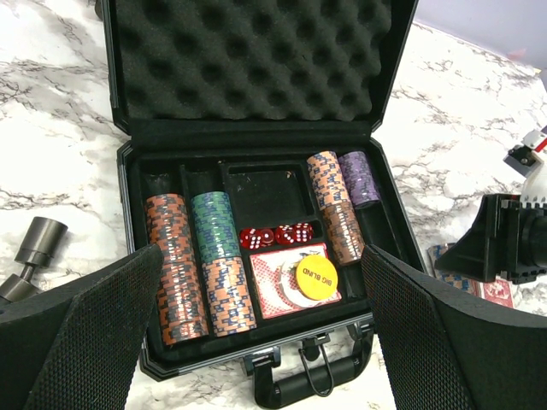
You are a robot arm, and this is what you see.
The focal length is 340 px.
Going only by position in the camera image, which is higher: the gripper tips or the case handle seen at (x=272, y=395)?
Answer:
The gripper tips are higher in the camera image.
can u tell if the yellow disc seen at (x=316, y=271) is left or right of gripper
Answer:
My answer: right.
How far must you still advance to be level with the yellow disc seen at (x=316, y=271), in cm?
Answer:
9.5 cm more.
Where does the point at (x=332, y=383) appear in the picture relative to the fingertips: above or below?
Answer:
The point at (x=332, y=383) appears below the fingertips in the picture.
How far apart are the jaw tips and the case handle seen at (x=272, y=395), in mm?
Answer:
About 223 mm straight-line.
